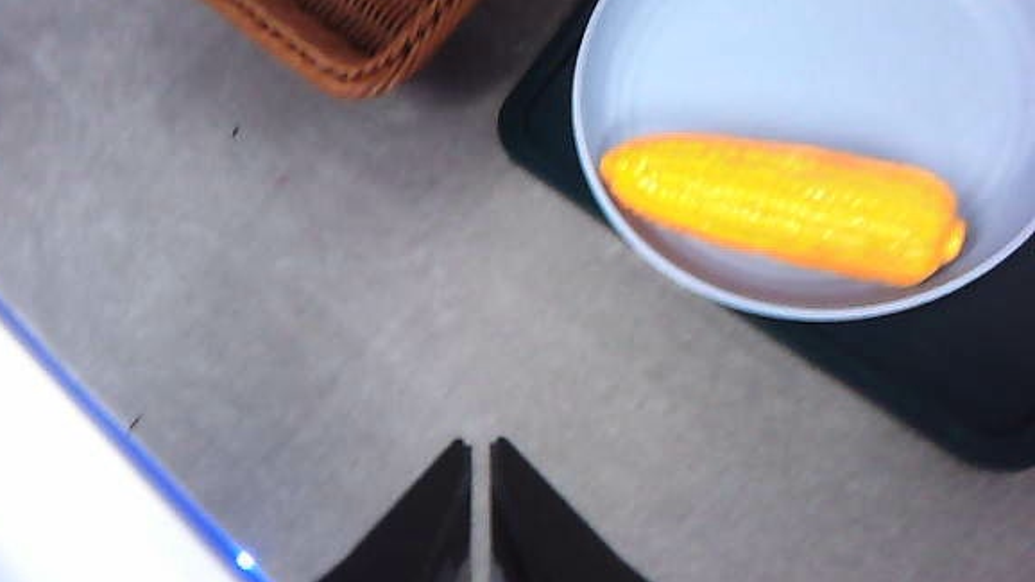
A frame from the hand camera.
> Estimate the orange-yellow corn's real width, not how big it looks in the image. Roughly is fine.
4cm
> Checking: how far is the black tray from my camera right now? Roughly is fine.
32cm
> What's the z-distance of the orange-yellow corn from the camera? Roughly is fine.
30cm
